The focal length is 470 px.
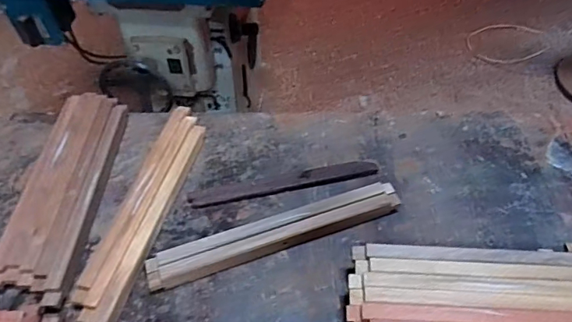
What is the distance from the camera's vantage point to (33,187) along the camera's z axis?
2.310ft

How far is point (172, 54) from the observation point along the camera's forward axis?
1284mm

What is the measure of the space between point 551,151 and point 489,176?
12.7 cm

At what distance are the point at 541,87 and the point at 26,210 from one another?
6.524 ft

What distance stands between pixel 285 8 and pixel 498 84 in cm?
98.7

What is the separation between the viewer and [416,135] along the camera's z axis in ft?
2.629

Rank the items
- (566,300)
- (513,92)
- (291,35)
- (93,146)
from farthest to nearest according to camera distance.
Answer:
(291,35), (513,92), (93,146), (566,300)

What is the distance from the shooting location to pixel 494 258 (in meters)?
0.583

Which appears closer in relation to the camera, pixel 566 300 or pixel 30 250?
pixel 566 300

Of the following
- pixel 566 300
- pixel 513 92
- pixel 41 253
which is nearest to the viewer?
pixel 566 300

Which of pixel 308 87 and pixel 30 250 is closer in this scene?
pixel 30 250

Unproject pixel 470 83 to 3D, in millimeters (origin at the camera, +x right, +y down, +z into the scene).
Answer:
(790, -334, 1982)

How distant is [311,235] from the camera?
2.139ft

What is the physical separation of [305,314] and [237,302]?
9.0 cm

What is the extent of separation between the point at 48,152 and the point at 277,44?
145.4 centimetres

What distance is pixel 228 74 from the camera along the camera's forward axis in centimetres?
149.6

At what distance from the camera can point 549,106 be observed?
1862 mm

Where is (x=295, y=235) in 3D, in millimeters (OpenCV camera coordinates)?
(14, 101, 642)

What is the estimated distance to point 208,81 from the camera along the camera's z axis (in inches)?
56.76

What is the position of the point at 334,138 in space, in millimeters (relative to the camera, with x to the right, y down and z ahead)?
(82, -38, 789)

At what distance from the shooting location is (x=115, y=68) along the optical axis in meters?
1.207

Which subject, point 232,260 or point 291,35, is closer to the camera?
point 232,260

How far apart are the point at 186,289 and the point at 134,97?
805 mm
